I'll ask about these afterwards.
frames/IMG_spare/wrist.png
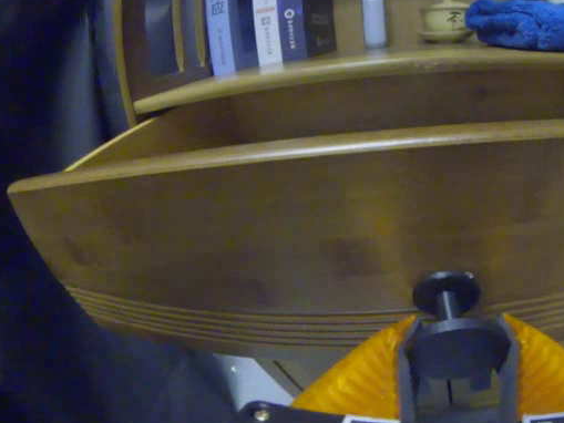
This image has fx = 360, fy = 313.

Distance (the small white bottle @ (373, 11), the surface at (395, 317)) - 0.457m
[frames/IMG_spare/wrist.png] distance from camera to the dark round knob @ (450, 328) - 0.105m
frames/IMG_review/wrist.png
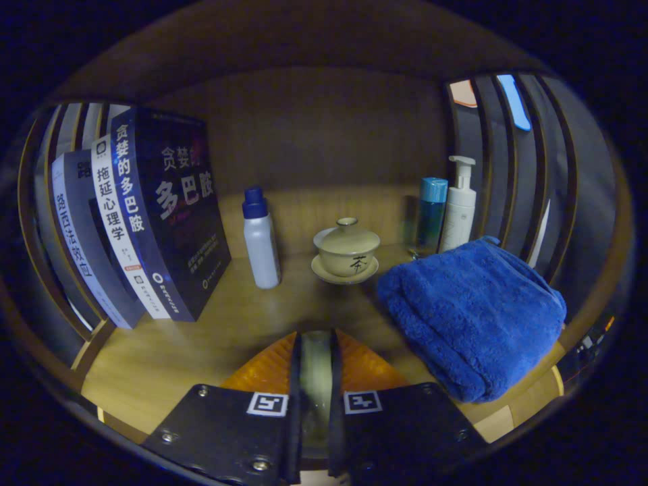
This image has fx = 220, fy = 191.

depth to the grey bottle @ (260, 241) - 0.237m
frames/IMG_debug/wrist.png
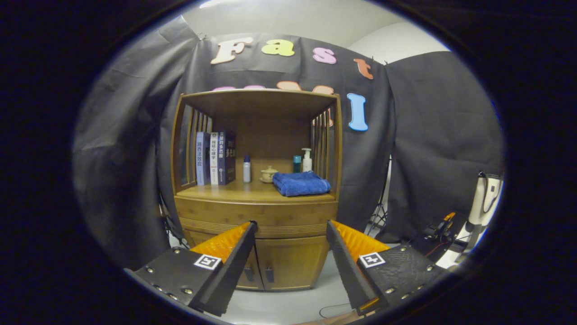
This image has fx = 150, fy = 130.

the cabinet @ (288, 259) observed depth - 0.460m
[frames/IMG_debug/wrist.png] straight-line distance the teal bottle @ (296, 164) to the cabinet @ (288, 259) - 0.484m
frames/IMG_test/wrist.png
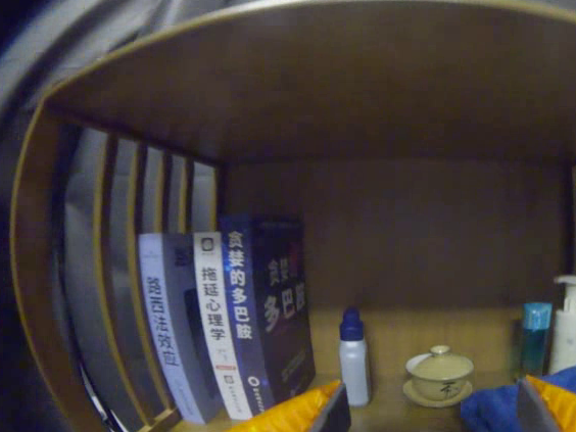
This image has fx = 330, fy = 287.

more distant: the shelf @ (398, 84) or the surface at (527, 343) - the surface at (527, 343)
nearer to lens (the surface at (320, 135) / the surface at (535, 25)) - the surface at (535, 25)
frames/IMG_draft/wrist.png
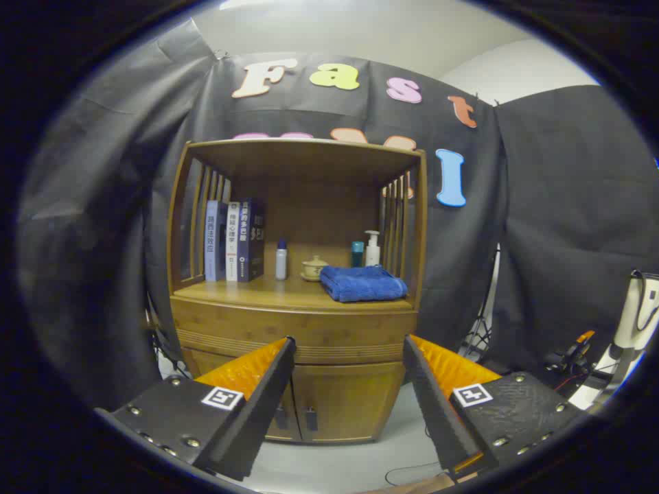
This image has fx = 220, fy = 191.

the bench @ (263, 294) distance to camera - 0.498m
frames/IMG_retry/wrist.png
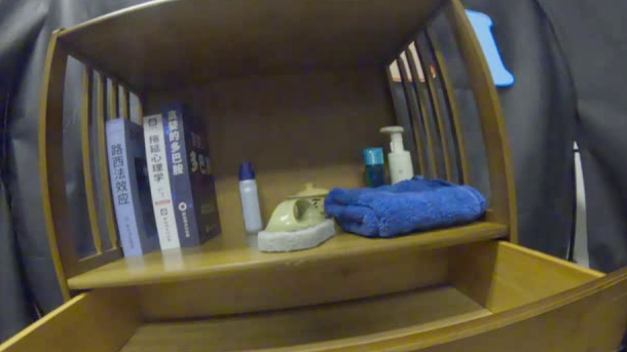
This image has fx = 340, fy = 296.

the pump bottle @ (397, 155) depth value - 0.617m
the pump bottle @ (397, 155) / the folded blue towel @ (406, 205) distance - 0.267m
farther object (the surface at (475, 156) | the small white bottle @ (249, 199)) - the surface at (475, 156)
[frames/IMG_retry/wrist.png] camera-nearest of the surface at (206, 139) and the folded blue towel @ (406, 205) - the folded blue towel @ (406, 205)
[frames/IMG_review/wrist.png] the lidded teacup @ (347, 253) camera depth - 0.235m
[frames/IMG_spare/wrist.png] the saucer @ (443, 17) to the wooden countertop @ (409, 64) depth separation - 0.148m
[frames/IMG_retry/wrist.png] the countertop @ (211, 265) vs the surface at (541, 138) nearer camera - the countertop @ (211, 265)
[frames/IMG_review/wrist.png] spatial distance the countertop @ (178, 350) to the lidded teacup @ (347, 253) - 0.218m
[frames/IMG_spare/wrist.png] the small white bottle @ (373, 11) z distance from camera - 0.420m
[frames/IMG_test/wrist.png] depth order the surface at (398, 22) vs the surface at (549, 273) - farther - the surface at (549, 273)
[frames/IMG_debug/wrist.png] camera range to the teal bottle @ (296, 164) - 0.701m
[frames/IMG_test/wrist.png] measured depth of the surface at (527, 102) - 0.212m
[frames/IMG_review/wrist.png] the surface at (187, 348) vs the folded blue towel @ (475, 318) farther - the surface at (187, 348)
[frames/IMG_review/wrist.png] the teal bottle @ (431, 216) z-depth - 0.276m
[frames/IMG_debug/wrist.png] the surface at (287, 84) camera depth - 0.724m
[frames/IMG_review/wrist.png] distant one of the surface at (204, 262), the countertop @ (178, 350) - the surface at (204, 262)
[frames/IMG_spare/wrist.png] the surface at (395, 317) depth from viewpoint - 0.151m
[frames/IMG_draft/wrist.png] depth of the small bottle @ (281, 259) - 0.667m
